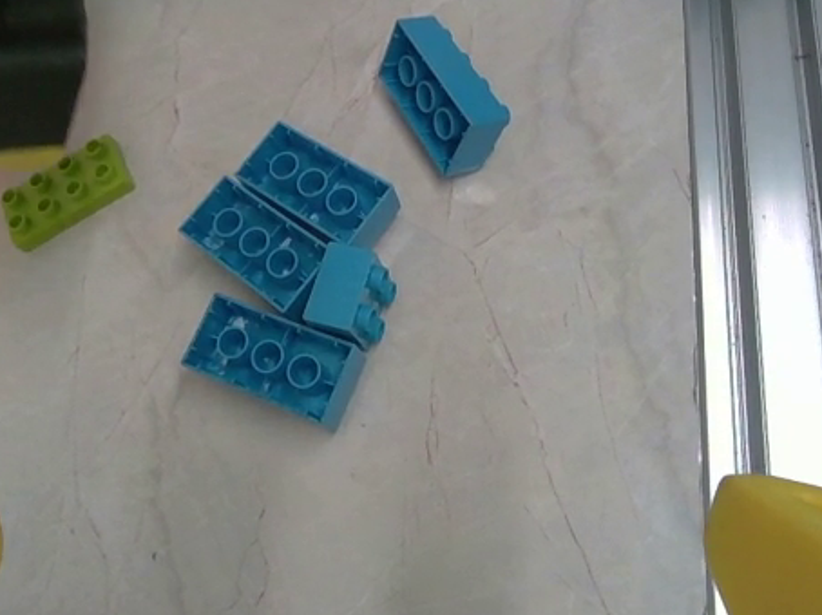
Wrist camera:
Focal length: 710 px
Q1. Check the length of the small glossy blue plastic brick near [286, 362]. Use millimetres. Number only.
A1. 66

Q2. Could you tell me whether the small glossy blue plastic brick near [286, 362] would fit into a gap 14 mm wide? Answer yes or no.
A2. No

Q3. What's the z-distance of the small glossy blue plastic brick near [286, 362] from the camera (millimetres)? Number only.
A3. 270

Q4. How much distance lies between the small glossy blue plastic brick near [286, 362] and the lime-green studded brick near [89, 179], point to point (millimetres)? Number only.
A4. 145

